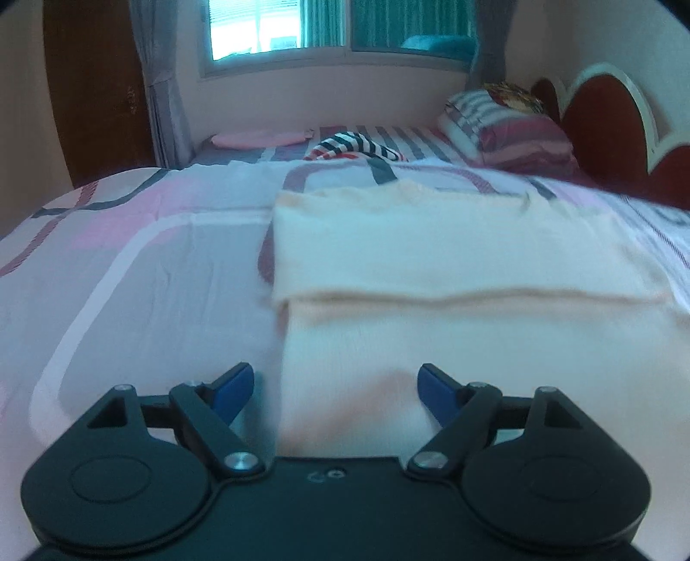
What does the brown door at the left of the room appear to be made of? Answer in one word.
Wood
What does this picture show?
A black two-fingered gripper hovers over a bed where a pale cream cloth lies on a striped sheet, with a window and curtains in the background.
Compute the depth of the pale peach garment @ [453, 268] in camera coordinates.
Roughly 227 millimeters from the viewpoint.
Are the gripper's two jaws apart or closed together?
The gripper's two jaws are apart.
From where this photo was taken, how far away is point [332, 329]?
177 millimeters or so.
